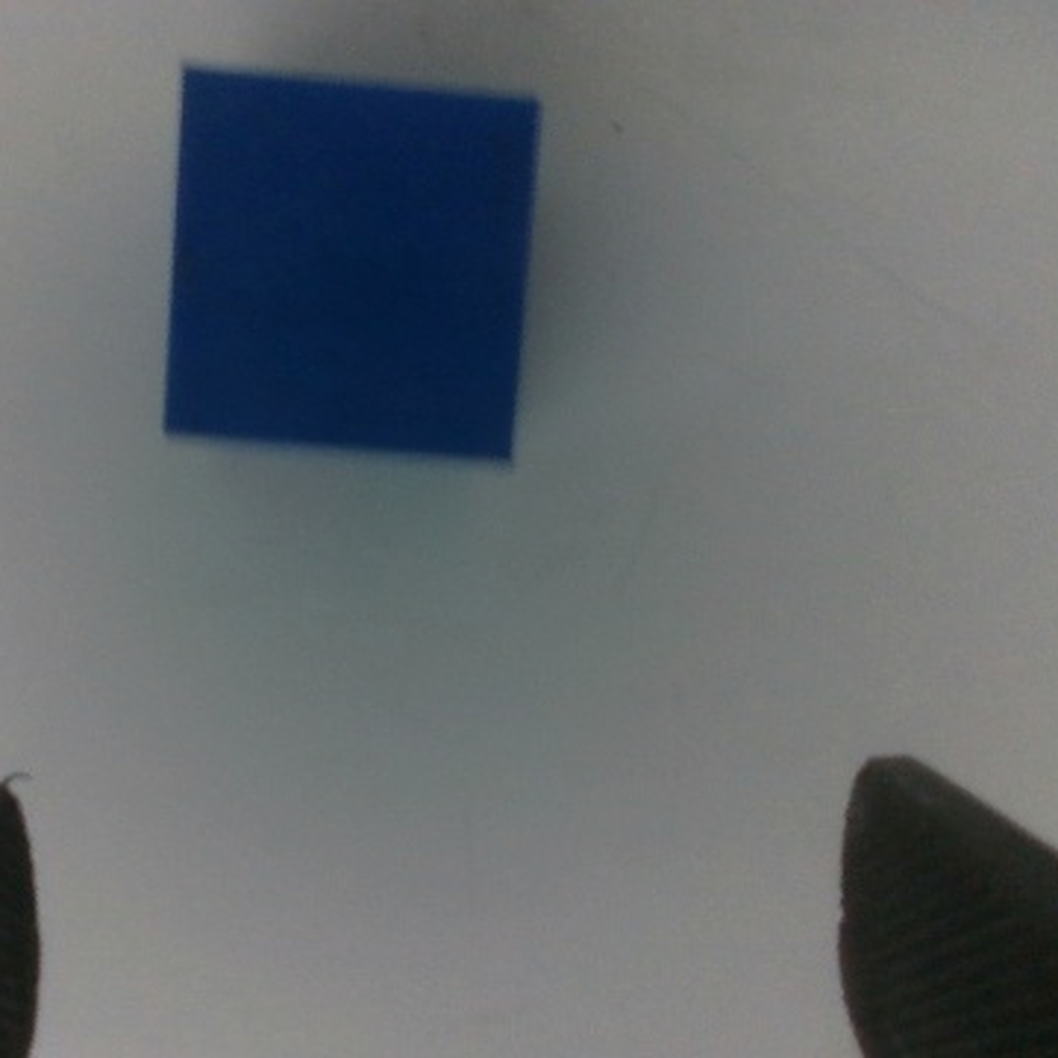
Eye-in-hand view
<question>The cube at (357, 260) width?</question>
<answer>I'd say 4.8 cm.</answer>
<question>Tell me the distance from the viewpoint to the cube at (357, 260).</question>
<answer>Maybe 17.9 cm.</answer>
